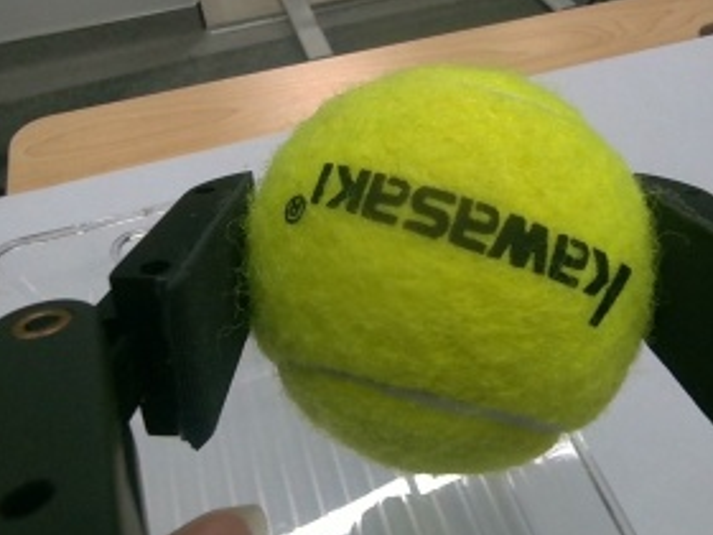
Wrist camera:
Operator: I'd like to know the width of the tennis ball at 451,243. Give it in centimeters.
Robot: 6.6 centimeters
